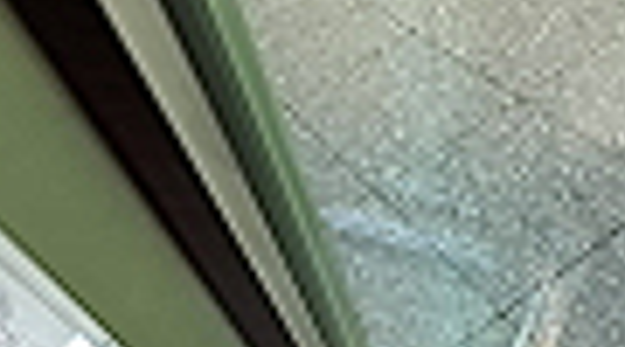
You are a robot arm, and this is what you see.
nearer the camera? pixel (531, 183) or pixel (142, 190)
Pixel (142, 190)
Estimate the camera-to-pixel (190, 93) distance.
6.9 inches
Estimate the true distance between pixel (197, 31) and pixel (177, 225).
2.1 inches
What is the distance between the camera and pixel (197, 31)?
7.0 inches
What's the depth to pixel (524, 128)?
47.2 inches
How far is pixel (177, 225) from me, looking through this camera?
7.2 inches
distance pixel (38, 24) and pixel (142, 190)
2.0 inches
